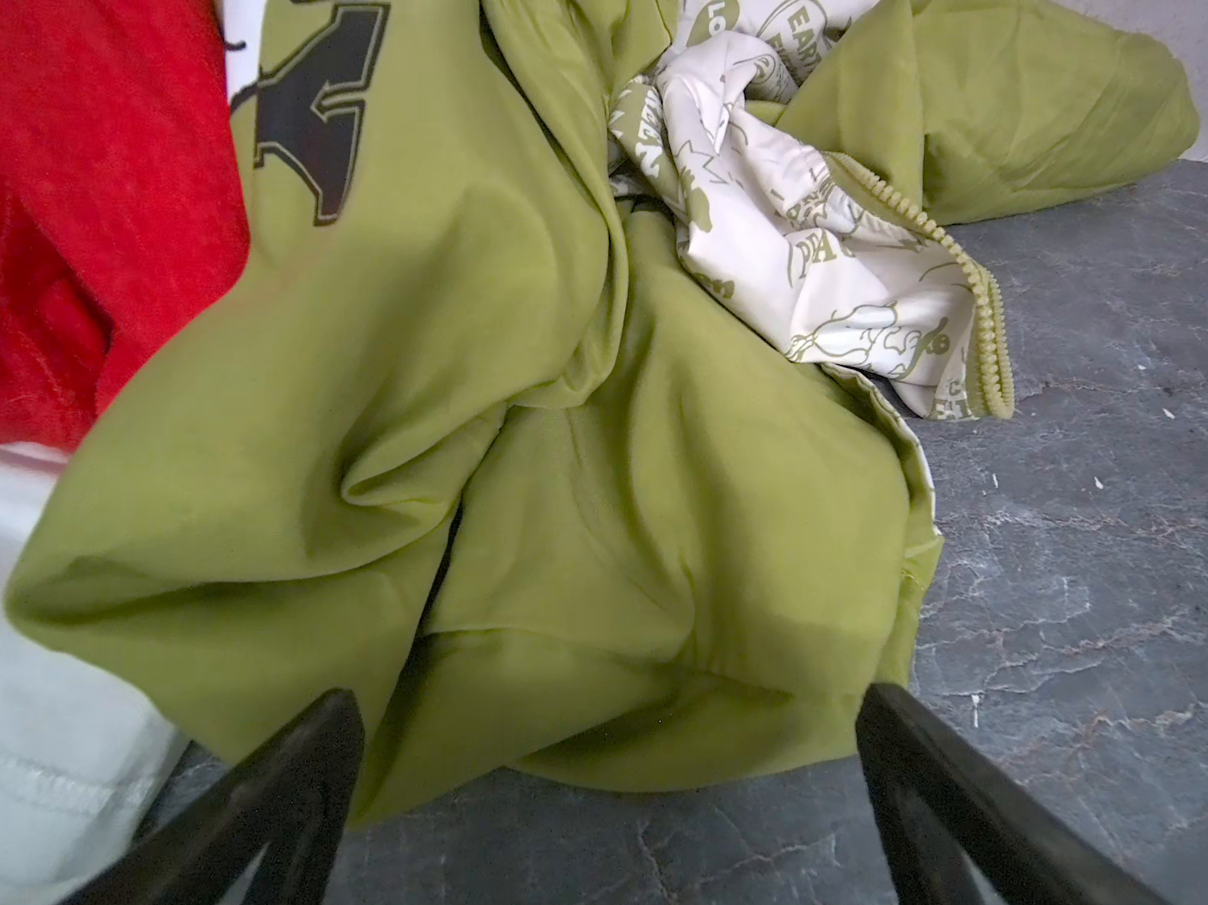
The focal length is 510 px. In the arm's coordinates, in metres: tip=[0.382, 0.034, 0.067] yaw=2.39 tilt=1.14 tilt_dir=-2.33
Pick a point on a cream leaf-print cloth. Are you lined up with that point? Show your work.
Cream leaf-print cloth: pixel (792, 237)
Where the gripper would land, going straight down: (605, 767)
Offset right in the image ≈ 0.061 m
Offset up in the image ≈ 0.134 m
Image right, in the arm's axes = (cos(yaw), sin(yaw)) = (cos(2.39), sin(2.39)) = (-0.731, 0.683)
Image up, in the arm's axes = (-sin(yaw), cos(yaw)) = (-0.683, -0.731)
Move = offset right * image right + offset up * image up = 0.061 * (-0.731, 0.683) + 0.134 * (-0.683, -0.731) = (-0.136, -0.056) m
Target = tip + move = (0.382, 0.034) + (-0.136, -0.056) = (0.246, -0.022) m
Distance to move = sqrt((-0.136)^2 + (-0.056)^2) = 0.147 m
Lined up (within 0.02 m)? 0.147 >= 0.02, so no
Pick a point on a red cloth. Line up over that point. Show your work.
Red cloth: pixel (38, 199)
Where the gripper would land, going straight down: (605, 767)
Offset right in the image ≈ -0.126 m
Offset up in the image ≈ 0.091 m
Image right, in the arm's axes = (cos(yaw), sin(yaw)) = (cos(2.39), sin(2.39)) = (-0.731, 0.683)
Image up, in the arm's axes = (-sin(yaw), cos(yaw)) = (-0.683, -0.731)
Move = offset right * image right + offset up * image up = -0.126 * (-0.731, 0.683) + 0.091 * (-0.683, -0.731) = (0.030, -0.153) m
Target = tip + move = (0.382, 0.034) + (0.030, -0.153) = (0.412, -0.119) m
Distance to move = sqrt(0.030^2 + (-0.153)^2) = 0.156 m
Lined up before the move (within 0.02 m)? 0.156 >= 0.02, so no
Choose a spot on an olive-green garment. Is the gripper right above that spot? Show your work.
Olive-green garment: pixel (514, 475)
Where the gripper would land, going straight down: (605, 767)
Offset right in the image ≈ -0.027 m
Offset up in the image ≈ 0.067 m
Image right, in the arm's axes = (cos(yaw), sin(yaw)) = (cos(2.39), sin(2.39)) = (-0.731, 0.683)
Image up, in the arm's axes = (-sin(yaw), cos(yaw)) = (-0.683, -0.731)
Move = offset right * image right + offset up * image up = -0.027 * (-0.731, 0.683) + 0.067 * (-0.683, -0.731) = (-0.026, -0.067) m
Target = tip + move = (0.382, 0.034) + (-0.026, -0.067) = (0.356, -0.033) m
Distance to move = sqrt((-0.026)^2 + (-0.067)^2) = 0.072 m
Lined up (within 0.02 m)? 0.072 >= 0.02, so no
